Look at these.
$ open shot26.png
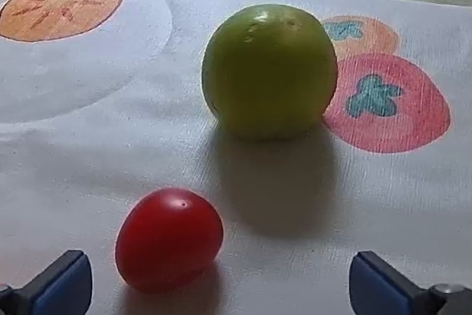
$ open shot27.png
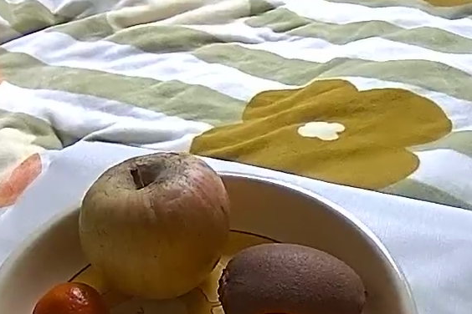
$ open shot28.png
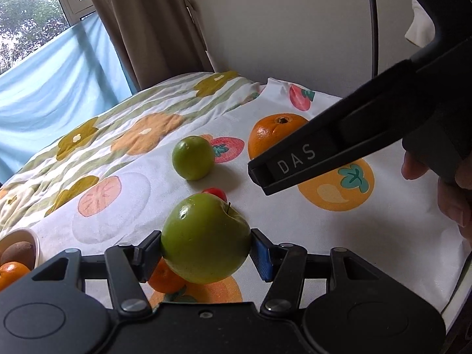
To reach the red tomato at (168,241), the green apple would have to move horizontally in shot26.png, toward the left.
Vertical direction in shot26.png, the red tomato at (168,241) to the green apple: up.
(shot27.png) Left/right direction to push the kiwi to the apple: left.
